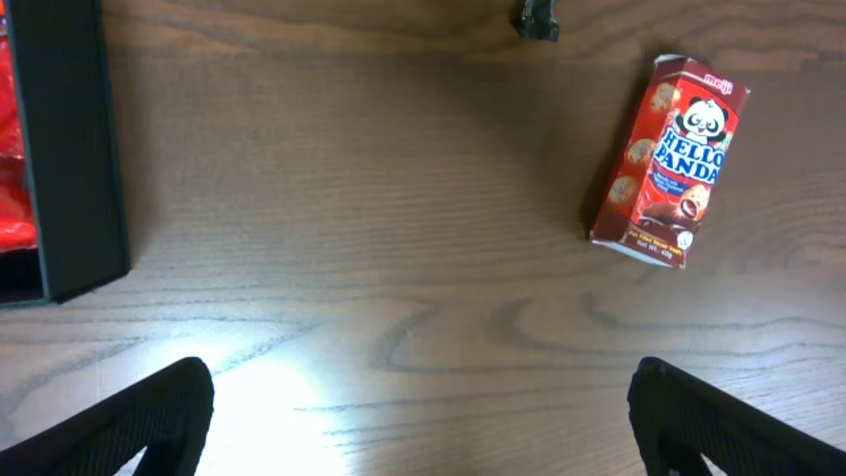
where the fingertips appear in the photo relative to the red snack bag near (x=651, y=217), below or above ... Below.
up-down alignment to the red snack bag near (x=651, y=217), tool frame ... Down 2 in.
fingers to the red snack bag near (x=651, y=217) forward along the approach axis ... 8 in.
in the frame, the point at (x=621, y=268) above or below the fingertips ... Above.
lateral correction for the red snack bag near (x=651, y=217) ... Right.
